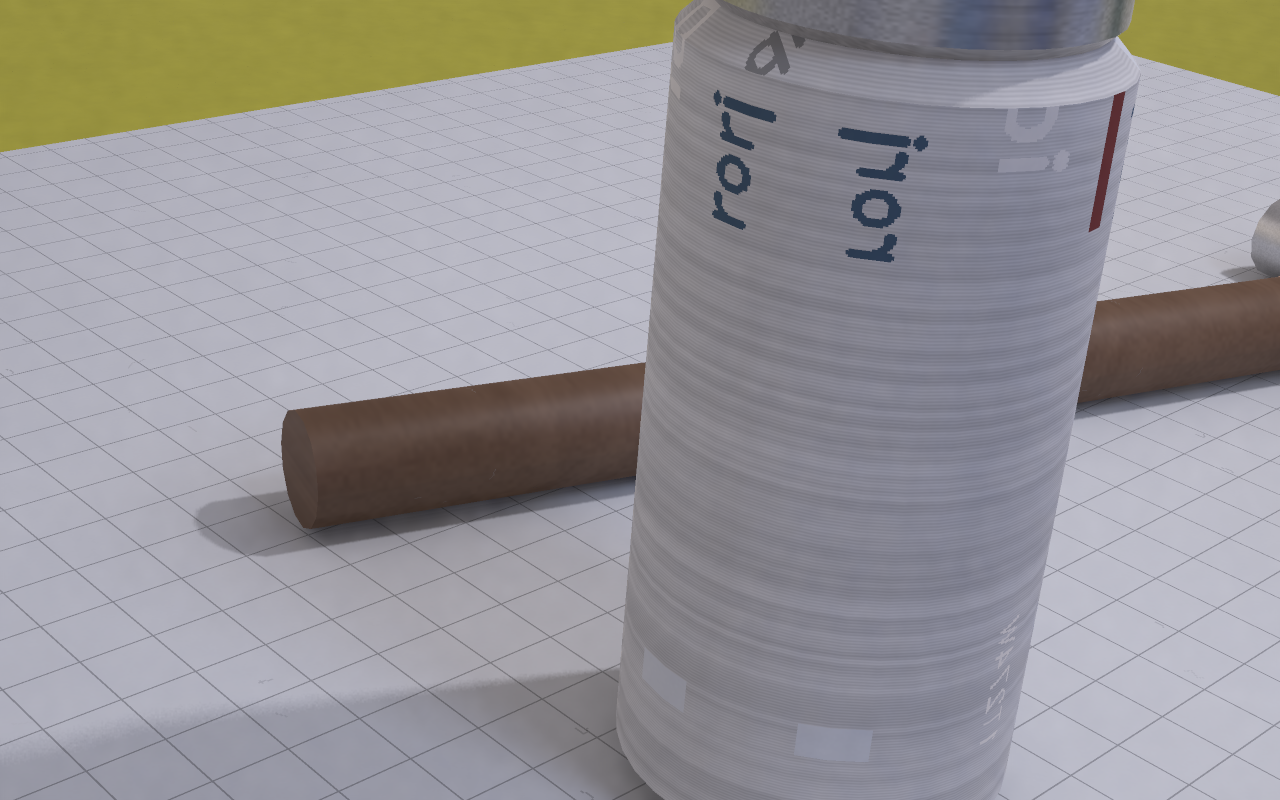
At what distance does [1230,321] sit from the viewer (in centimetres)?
47.6

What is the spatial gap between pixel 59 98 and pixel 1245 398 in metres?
3.024

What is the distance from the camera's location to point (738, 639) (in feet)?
0.927

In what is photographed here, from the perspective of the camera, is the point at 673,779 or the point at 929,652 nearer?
the point at 929,652

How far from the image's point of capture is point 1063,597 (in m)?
0.385

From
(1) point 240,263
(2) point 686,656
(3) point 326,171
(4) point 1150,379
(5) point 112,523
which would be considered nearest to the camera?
(2) point 686,656

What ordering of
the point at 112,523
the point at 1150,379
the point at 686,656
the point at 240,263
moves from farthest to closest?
the point at 240,263, the point at 1150,379, the point at 112,523, the point at 686,656

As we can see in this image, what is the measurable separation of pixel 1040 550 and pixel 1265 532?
0.151 metres

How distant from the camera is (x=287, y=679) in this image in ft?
1.105

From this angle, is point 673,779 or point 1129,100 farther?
point 673,779

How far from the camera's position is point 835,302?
0.838 ft

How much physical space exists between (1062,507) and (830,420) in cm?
17.4

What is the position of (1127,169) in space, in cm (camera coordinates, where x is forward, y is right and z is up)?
(66.2, 17.3, 8.2)

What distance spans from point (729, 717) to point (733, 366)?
0.190 ft

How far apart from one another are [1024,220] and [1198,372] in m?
0.242

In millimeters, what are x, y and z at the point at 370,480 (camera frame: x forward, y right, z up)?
(376, -54, -16)

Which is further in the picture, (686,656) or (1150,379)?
(1150,379)

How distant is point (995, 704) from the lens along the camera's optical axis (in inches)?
11.60

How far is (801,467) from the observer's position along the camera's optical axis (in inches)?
10.51

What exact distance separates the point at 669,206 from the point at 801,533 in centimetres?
5.2

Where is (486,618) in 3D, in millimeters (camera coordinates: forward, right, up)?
(360, -30, -42)

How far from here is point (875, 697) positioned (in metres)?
0.281

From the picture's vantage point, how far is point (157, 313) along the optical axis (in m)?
0.481
